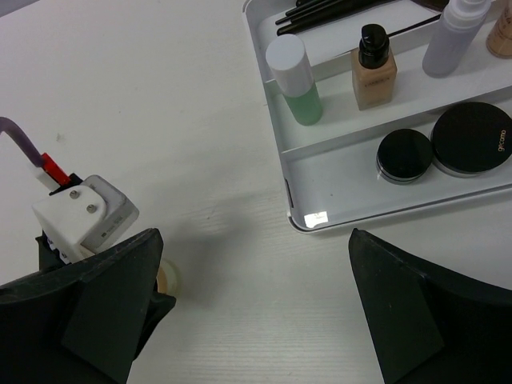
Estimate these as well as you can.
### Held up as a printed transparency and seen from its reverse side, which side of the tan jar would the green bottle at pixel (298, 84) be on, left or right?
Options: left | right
left

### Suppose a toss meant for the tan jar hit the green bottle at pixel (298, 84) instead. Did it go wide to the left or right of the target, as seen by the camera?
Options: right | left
right

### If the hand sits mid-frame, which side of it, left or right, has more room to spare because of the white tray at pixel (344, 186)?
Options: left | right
left

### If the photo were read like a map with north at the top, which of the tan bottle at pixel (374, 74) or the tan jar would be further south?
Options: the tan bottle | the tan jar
the tan jar

